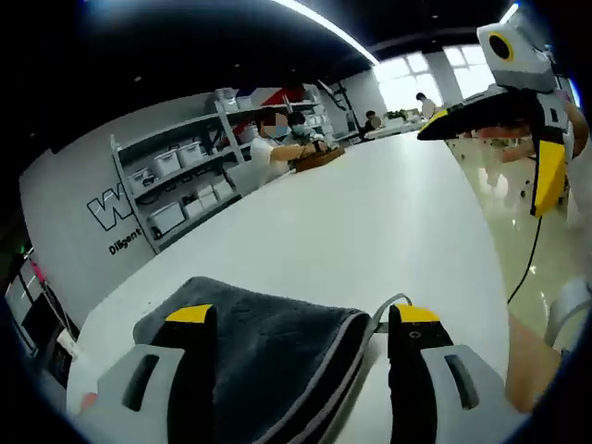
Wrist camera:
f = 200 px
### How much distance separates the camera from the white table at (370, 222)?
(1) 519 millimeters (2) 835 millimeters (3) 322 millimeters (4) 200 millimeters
3

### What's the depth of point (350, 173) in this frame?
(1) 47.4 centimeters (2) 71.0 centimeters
2

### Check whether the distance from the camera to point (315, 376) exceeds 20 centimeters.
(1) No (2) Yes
1

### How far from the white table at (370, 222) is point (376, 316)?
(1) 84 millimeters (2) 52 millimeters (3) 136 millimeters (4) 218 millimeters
4

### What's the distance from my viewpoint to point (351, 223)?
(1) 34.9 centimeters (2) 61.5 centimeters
1

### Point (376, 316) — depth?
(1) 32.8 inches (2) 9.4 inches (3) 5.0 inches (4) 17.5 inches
3

